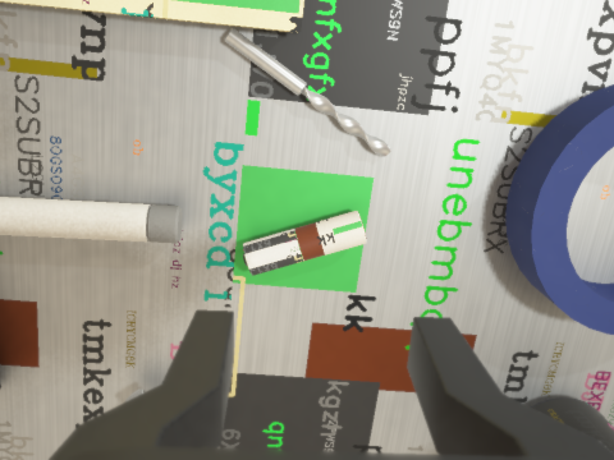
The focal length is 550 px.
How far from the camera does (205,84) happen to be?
216mm

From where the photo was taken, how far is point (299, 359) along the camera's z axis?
0.844ft

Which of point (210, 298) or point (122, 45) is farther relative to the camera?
point (210, 298)

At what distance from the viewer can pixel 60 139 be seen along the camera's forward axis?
0.22 m

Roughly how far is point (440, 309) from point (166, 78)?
15.6 cm

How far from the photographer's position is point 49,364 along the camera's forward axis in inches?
9.76

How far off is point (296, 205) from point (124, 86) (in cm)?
8.3

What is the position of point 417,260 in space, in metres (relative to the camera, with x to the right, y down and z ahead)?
(0.049, 0.013, 0.246)

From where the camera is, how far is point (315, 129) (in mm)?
225

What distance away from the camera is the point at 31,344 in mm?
244

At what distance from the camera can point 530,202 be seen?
8.72 inches

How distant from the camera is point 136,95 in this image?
21.5 centimetres

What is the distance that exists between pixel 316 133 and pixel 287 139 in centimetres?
1.2

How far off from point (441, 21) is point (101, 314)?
7.40 inches

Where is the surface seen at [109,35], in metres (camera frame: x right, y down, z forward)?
(-0.075, -0.074, 0.208)
